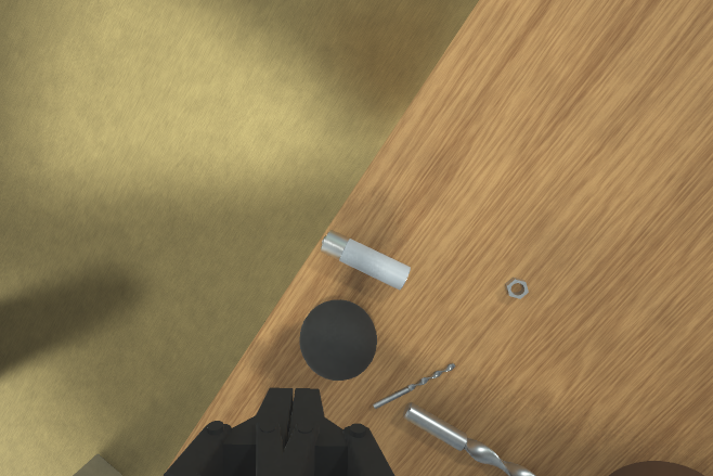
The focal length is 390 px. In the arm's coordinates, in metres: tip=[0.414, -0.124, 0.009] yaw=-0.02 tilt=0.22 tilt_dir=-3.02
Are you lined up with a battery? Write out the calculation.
Battery: pixel (365, 259)
Going straight down, the gripper lands at: (328, 346)
Error right in the image ≈ 0.014 m
Error up in the image ≈ 0.039 m
Image right, in the arm's axes = (cos(yaw), sin(yaw)) = (cos(-0.02), sin(-0.02)) = (1.000, -0.020)
Image up, in the arm's axes = (-sin(yaw), cos(yaw)) = (0.020, 1.000)
Move = error right × image right + error up × image up = 0.014 × (1.000, -0.020) + 0.039 × (0.020, 1.000) = (0.015, 0.039) m
New position = tip + move = (0.414, -0.124) + (0.015, 0.039) = (0.429, -0.085) m
Length of the move = √(0.015² + 0.039²) = 0.042 m
Lined up (within 0.02 m)? 0.042 ≥ 0.02, so no
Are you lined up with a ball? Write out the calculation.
Ball: pixel (338, 339)
Going straight down, the gripper lands at: (328, 346)
Error right in the image ≈ 0.005 m
Error up in the image ≈ 0.003 m
Image right, in the arm's axes = (cos(yaw), sin(yaw)) = (cos(-0.02), sin(-0.02)) = (1.000, -0.020)
Image up, in the arm's axes = (-sin(yaw), cos(yaw)) = (0.020, 1.000)
Move = error right × image right + error up × image up = 0.005 × (1.000, -0.020) + 0.003 × (0.020, 1.000) = (0.005, 0.003) m
New position = tip + move = (0.414, -0.124) + (0.005, 0.003) = (0.419, -0.121) m
Length of the move = √(0.005² + 0.003²) = 0.006 m
Lined up (within 0.02 m)? 0.006 < 0.02, so yes
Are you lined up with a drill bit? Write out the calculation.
Drill bit: pixel (412, 386)
Going straight down, the gripper lands at: (328, 346)
Error right in the image ≈ 0.042 m
Error up in the image ≈ -0.037 m
Image right, in the arm's axes = (cos(yaw), sin(yaw)) = (cos(-0.02), sin(-0.02)) = (1.000, -0.020)
Image up, in the arm's axes = (-sin(yaw), cos(yaw)) = (0.020, 1.000)
Move = error right × image right + error up × image up = 0.042 × (1.000, -0.020) + (-0.037) × (0.020, 1.000) = (0.041, -0.038) m
New position = tip + move = (0.414, -0.124) + (0.041, -0.038) = (0.455, -0.162) m
Length of the move = √(0.041² + (-0.038)²) = 0.056 m
Lined up (within 0.02 m)? 0.056 ≥ 0.02, so no
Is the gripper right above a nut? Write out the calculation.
Nut: pixel (517, 294)
Going straight down, the gripper lands at: (328, 346)
Error right in the image ≈ 0.095 m
Error up in the image ≈ 0.023 m
Image right, in the arm's axes = (cos(yaw), sin(yaw)) = (cos(-0.02), sin(-0.02)) = (1.000, -0.020)
Image up, in the arm's axes = (-sin(yaw), cos(yaw)) = (0.020, 1.000)
Move = error right × image right + error up × image up = 0.095 × (1.000, -0.020) + 0.023 × (0.020, 1.000) = (0.095, 0.021) m
New position = tip + move = (0.414, -0.124) + (0.095, 0.021) = (0.509, -0.103) m
Length of the move = √(0.095² + 0.021²) = 0.097 m
Lined up (within 0.02 m)? 0.097 ≥ 0.02, so no
